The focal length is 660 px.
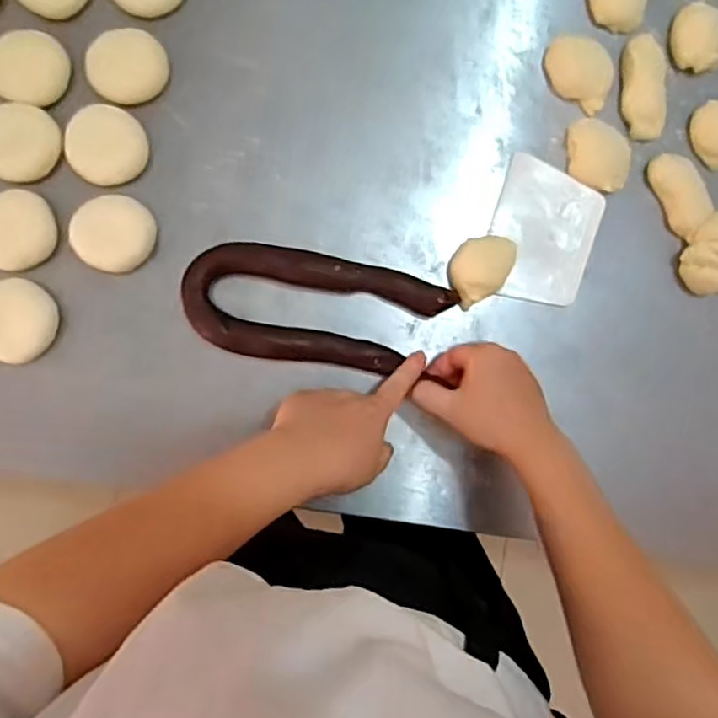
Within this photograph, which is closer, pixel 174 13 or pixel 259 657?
pixel 259 657

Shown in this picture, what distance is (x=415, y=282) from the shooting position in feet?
1.901

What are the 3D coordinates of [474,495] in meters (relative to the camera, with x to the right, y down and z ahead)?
(0.107, 0.125, 0.611)

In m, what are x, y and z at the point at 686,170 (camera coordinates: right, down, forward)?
(0.299, -0.172, 0.580)

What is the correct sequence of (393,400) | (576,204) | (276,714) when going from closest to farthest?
(276,714) < (393,400) < (576,204)

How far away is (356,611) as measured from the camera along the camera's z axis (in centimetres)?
32.2

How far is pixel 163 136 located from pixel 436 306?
0.279m

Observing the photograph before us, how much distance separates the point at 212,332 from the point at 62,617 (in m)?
0.265

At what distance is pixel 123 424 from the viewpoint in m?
0.596

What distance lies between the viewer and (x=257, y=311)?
57.6 centimetres

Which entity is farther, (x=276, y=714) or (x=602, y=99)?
(x=602, y=99)

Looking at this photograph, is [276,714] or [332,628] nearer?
[276,714]

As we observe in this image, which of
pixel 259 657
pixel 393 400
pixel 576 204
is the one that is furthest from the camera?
pixel 576 204

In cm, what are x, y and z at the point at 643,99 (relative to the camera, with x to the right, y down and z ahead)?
(26.2, -23.9, 58.5)

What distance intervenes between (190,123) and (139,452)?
0.955ft

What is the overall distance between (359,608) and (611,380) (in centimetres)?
39.1

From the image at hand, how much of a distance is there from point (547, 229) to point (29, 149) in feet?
1.473

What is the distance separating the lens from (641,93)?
1.917 ft

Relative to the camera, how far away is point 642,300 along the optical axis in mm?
606

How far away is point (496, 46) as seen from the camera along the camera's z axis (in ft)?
1.960

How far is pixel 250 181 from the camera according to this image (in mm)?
587

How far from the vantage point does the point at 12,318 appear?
0.566 m

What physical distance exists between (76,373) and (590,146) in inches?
19.57
